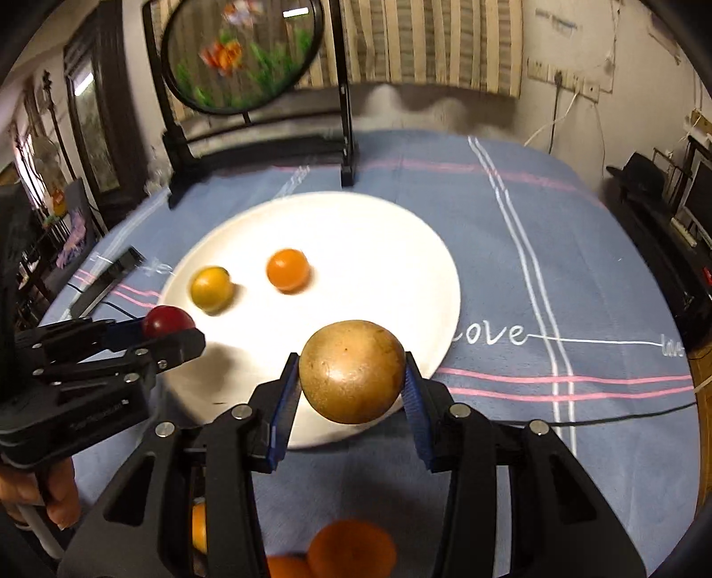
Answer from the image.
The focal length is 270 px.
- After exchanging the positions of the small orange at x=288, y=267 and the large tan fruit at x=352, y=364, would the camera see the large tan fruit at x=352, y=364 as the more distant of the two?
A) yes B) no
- A) yes
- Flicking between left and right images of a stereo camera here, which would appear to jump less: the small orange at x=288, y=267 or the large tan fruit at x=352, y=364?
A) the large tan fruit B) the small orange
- B) the small orange
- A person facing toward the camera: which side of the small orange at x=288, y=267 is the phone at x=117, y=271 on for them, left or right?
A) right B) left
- A) right
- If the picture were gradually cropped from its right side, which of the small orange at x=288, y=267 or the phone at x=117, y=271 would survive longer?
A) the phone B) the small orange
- A) the phone
